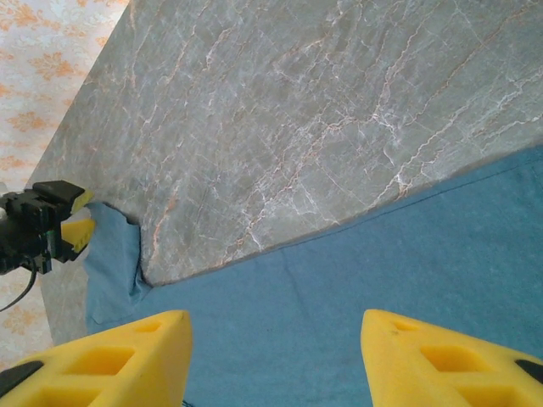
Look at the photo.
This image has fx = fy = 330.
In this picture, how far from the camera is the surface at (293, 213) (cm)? 26.8 cm
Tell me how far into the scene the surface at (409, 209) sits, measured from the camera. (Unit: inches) 8.3 in
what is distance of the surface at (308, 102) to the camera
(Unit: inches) 10.0 in
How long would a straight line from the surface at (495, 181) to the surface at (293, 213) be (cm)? 14.0 cm
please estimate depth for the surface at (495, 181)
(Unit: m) 0.182 m
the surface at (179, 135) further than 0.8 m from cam No
